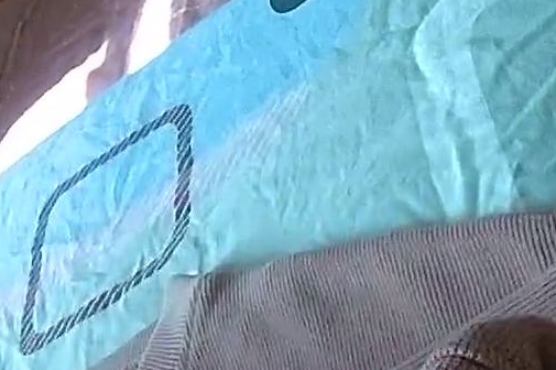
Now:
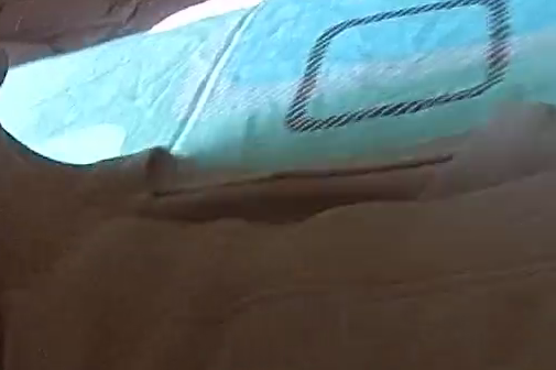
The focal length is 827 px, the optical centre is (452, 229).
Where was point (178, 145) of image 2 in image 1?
out of view
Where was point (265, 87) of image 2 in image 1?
[2, 297]
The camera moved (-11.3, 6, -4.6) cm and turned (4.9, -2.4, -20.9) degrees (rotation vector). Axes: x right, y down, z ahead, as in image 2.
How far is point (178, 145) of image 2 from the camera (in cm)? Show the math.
Match in image 1: out of view, so can't triangulate
Depth by eye ≈ 39.6 cm
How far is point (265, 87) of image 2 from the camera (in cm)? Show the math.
Match in image 1: (2, 297)
Lens distortion: too large to triangulate
Depth by eye ≈ 41.8 cm
